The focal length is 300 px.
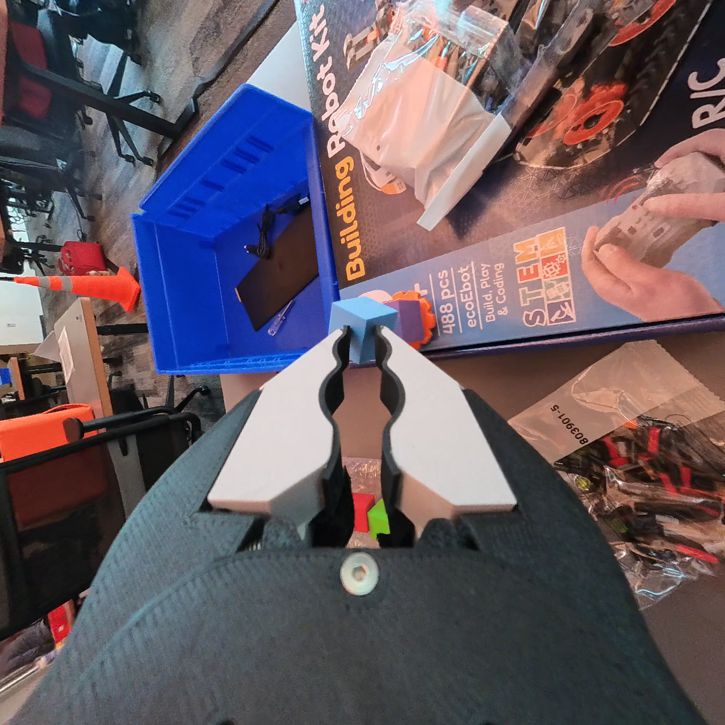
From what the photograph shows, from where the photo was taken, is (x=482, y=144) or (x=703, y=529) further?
(x=703, y=529)

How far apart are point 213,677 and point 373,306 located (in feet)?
0.465

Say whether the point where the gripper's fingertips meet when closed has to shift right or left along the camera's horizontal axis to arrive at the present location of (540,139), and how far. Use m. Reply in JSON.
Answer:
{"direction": "right", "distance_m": 0.090}

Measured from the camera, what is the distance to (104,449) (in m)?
1.063

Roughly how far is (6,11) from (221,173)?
177.5cm

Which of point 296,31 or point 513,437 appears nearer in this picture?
point 513,437

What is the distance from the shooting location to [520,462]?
0.236ft

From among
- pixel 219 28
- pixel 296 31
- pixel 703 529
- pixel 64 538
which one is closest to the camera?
pixel 703 529

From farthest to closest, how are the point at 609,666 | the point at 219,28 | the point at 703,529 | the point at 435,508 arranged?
1. the point at 219,28
2. the point at 703,529
3. the point at 435,508
4. the point at 609,666

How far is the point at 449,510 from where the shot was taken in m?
0.062

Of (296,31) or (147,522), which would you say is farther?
(296,31)

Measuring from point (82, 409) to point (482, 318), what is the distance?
1691 millimetres

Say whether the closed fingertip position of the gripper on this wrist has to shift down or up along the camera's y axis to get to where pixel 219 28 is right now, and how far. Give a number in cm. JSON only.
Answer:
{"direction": "up", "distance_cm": 164.3}

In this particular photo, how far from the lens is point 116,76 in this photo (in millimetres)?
2061

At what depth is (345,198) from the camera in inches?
9.20

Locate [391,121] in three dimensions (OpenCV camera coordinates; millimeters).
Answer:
(16, -135, 170)

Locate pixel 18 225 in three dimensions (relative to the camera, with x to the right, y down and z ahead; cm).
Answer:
(-550.9, -219.3, 487.4)

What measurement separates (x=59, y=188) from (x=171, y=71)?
1.848 metres

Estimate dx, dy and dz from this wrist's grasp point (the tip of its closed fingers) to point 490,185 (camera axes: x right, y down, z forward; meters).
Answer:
(0.071, -0.083, 0.018)

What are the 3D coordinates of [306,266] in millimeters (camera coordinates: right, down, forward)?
(-63, -109, 346)

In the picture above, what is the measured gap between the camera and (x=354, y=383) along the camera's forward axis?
0.330m

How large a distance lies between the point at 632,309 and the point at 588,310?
1.7cm

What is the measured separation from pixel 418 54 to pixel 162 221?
0.388 metres

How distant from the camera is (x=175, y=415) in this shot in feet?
4.001

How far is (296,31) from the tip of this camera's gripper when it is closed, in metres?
0.374

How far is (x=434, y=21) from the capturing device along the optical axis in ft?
0.484

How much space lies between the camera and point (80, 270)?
9.858 feet
